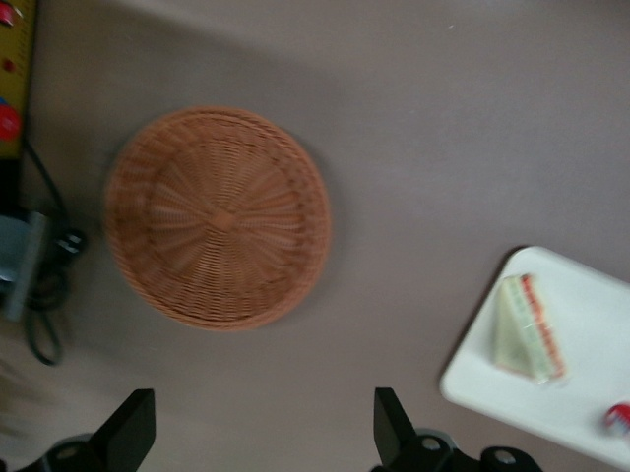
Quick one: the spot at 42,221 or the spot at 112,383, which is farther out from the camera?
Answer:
spot at 112,383
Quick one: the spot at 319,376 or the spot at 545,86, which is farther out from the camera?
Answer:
spot at 319,376
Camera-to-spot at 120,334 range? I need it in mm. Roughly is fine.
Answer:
578
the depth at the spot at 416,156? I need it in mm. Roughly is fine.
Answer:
519
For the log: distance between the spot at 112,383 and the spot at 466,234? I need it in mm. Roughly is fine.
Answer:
584
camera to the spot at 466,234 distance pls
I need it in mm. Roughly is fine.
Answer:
542
